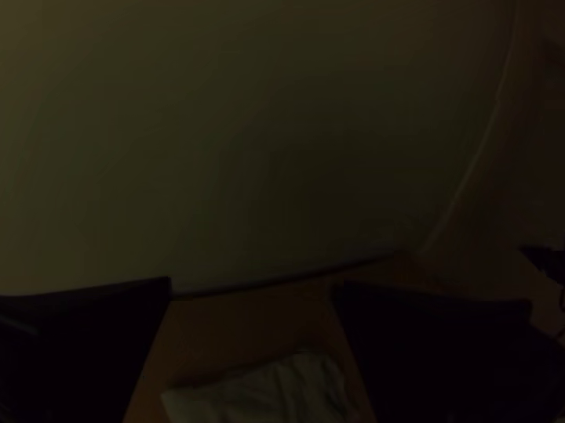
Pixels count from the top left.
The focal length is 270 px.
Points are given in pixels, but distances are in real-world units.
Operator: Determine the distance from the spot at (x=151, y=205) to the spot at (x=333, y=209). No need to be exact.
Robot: 40 cm
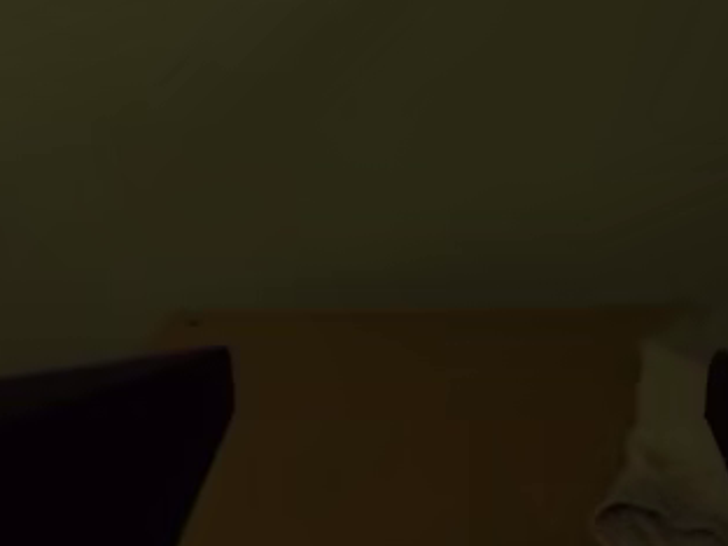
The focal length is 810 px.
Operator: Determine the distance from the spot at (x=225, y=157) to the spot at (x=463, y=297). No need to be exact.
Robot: 21 cm
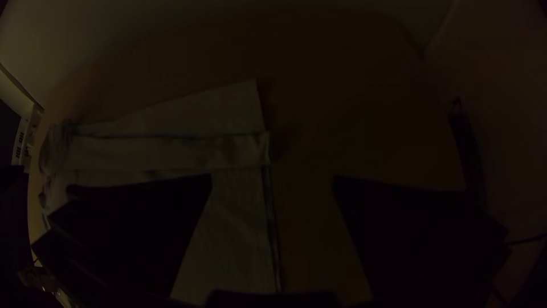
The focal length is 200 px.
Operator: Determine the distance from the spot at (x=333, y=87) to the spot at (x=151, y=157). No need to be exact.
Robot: 27 cm
